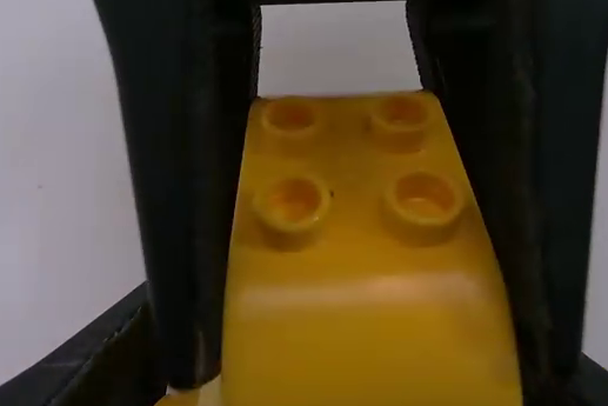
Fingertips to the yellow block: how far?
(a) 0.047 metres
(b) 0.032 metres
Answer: (a) 0.047 metres
